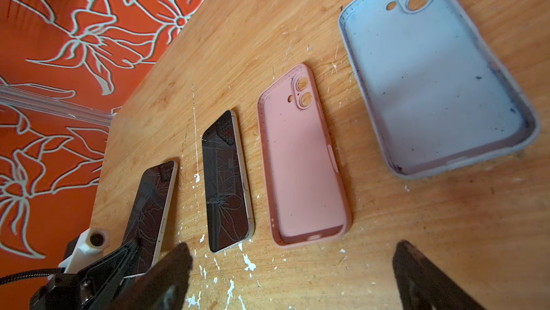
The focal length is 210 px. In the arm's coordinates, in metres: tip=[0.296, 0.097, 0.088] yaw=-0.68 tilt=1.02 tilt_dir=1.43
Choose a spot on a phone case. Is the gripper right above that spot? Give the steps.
Phone case: at (309, 212)
Spot straight below the gripper: (358, 238)
Offset right in the picture ≈ -0.039 m
Offset up in the picture ≈ 0.016 m
Picture right, in the arm's axes = (cos(yaw), sin(yaw)) = (cos(-0.68), sin(-0.68)) = (0.778, -0.629)
Picture up, in the arm's axes = (-sin(yaw), cos(yaw)) = (0.629, 0.778)
Move = offset right × picture right + offset up × picture up = -0.039 × (0.778, -0.629) + 0.016 × (0.629, 0.778) = (-0.020, 0.037) m
New position = tip + move = (0.296, 0.097) + (-0.020, 0.037) = (0.276, 0.134) m
Distance to move = √((-0.020)² + 0.037²) = 0.042 m
Lined up (within 0.02 m)? 0.042 ≥ 0.02, so no
